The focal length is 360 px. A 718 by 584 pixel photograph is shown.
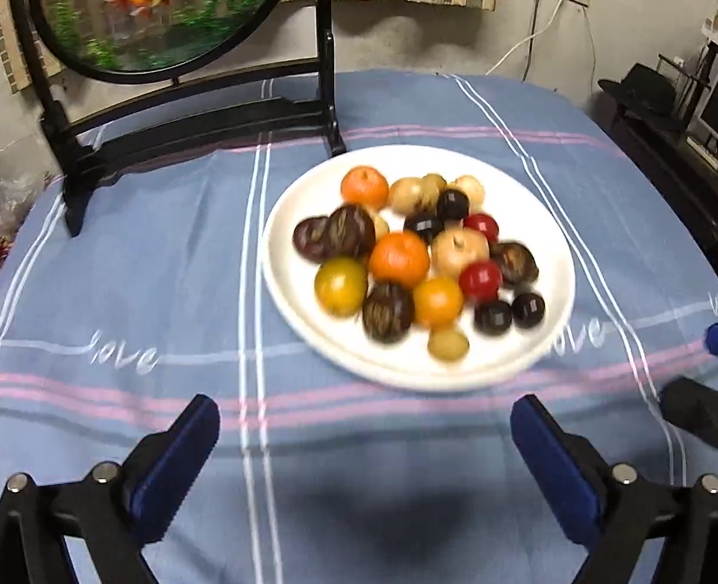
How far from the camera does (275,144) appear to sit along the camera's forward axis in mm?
421

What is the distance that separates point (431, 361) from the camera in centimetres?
24.4

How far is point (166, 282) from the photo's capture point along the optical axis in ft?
0.944

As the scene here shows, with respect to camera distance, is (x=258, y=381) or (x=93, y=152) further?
(x=93, y=152)

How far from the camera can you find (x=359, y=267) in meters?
0.252

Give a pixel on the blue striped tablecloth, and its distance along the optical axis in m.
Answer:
(129, 274), 0.293 m

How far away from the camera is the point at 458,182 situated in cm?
31.2

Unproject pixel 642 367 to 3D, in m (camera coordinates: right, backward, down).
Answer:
(0.242, -0.233, 0.064)

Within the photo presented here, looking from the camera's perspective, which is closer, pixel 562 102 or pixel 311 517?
pixel 311 517

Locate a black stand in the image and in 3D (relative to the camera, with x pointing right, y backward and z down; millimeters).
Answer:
[199, 126], at (-190, -369, -197)

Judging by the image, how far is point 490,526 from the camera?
0.183 metres

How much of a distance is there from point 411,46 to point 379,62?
107 millimetres

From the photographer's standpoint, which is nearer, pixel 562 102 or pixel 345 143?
pixel 345 143

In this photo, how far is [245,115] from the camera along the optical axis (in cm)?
37.5

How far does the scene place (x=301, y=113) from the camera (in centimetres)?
38.6

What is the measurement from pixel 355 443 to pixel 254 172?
309 millimetres

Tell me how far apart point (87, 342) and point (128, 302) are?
0.175ft

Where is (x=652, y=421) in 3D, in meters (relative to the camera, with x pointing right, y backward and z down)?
(0.232, -0.202, 0.102)

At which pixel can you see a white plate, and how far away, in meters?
(293, 297), 0.257 meters

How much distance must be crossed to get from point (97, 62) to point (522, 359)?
491 mm
